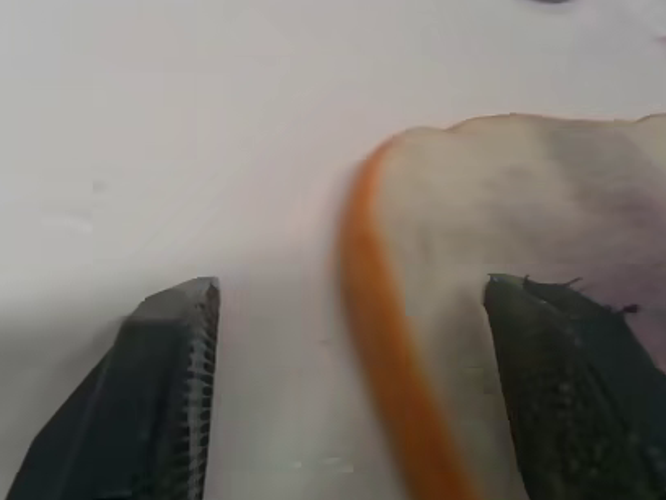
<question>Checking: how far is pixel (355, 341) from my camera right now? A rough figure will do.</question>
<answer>Maybe 11 cm.</answer>
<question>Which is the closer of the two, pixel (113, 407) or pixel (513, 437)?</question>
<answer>Pixel (113, 407).</answer>
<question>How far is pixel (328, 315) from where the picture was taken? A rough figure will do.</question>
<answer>That's 12 cm.</answer>
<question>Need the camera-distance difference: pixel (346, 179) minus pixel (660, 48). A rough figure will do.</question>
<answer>Close to -10 cm.</answer>
